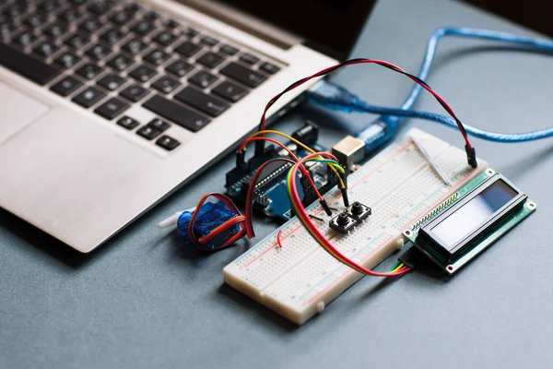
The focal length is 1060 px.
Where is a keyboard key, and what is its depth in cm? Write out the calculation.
Location: (176, 113)
Opposite edges: (146, 101), (205, 125)
Apparent size = √((205 − 146)² + (125 − 101)²) = 64 px
Physical size ≈ 3.9 cm
Depth = focal length × physical size / apparent size = 1060 × 3.9 / 64 = 64.6 cm
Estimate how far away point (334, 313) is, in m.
0.567
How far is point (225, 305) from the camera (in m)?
0.573
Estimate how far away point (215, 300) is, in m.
0.576
